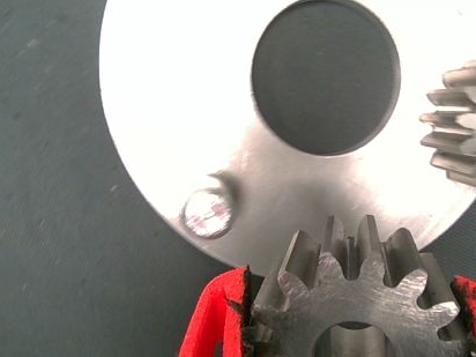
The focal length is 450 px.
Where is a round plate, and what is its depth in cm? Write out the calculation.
Location: (194, 1)
Opposite edges: (101, 85), (440, 85)
Span in pixels = 440 − 101 = 339 px
Real span ≈ 11.2 cm
Depth = focal length × real span ÷ span in pixels = 450 × 11.2 ÷ 339 = 14.9 cm
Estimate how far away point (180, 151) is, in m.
0.145
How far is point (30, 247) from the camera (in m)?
0.147
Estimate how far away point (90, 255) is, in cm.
15.1
